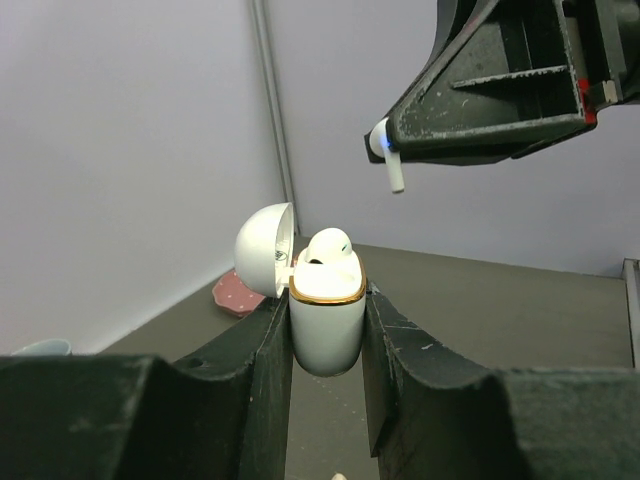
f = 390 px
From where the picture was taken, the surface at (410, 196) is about 850 millimeters away.
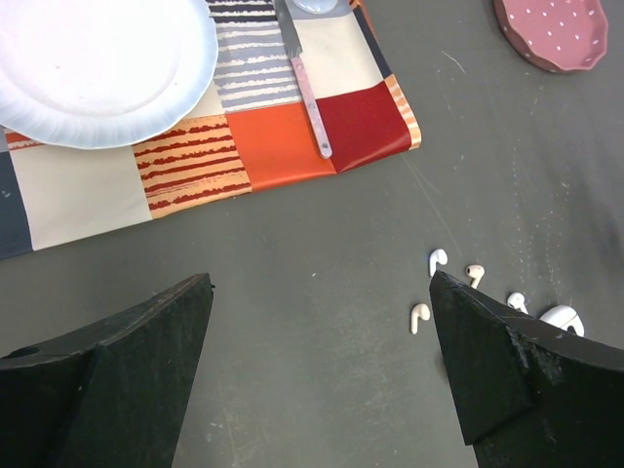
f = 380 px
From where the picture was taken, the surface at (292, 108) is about 398 millimeters away.
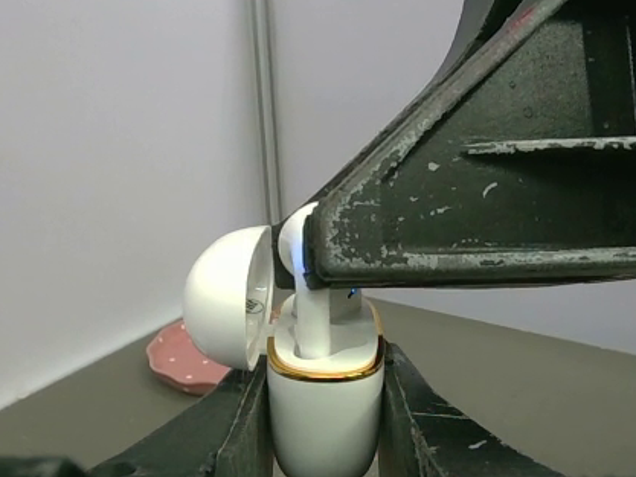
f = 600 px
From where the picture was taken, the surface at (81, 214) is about 741 millimeters away.
